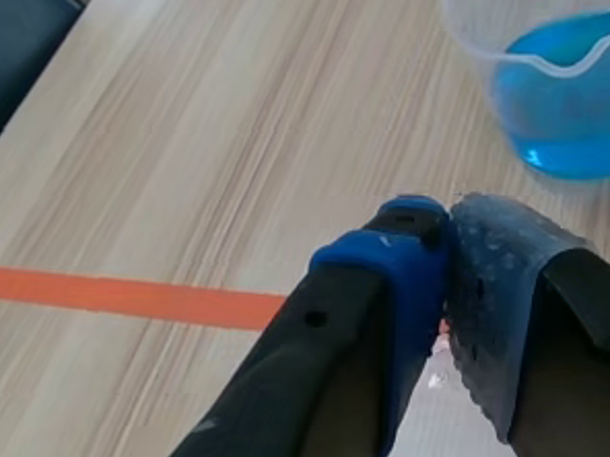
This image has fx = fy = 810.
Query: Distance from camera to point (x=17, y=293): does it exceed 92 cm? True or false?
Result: False.
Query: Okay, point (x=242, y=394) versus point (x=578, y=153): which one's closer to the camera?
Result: point (x=242, y=394)
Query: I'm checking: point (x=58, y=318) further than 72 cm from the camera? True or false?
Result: False.
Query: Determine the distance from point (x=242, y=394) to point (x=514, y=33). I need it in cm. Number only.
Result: 31.2
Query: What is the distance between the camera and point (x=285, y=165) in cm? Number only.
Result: 42.9
